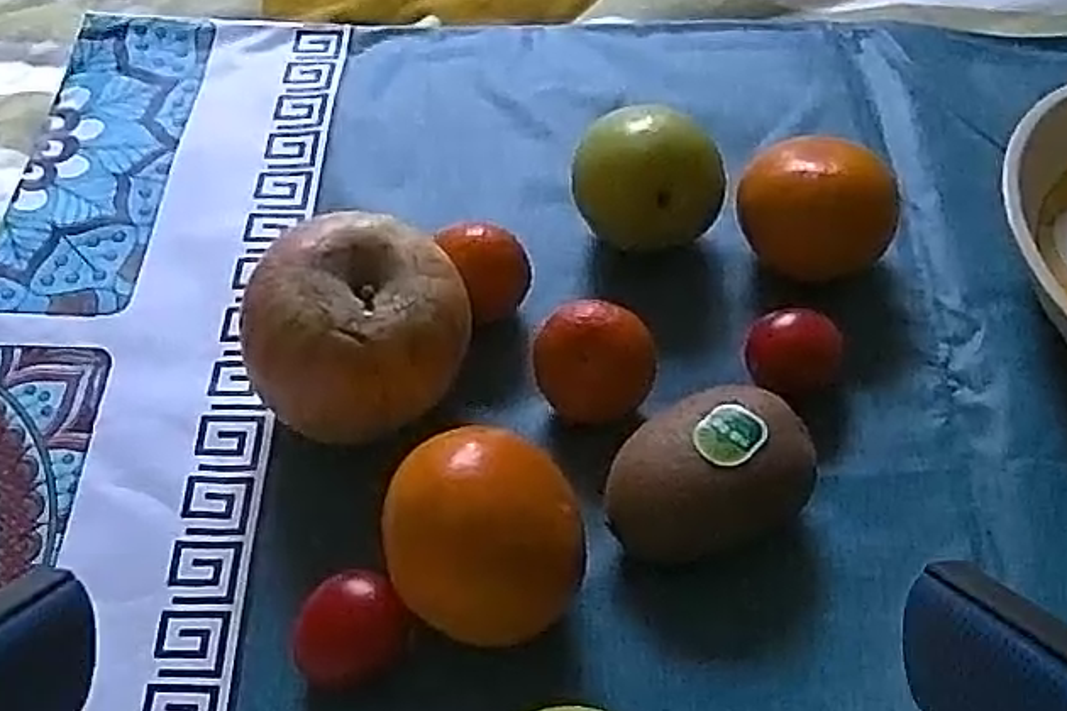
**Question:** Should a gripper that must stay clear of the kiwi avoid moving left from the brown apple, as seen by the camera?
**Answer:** no

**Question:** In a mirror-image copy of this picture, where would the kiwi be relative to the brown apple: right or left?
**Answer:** left

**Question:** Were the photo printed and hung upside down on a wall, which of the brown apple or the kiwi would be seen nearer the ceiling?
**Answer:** the kiwi

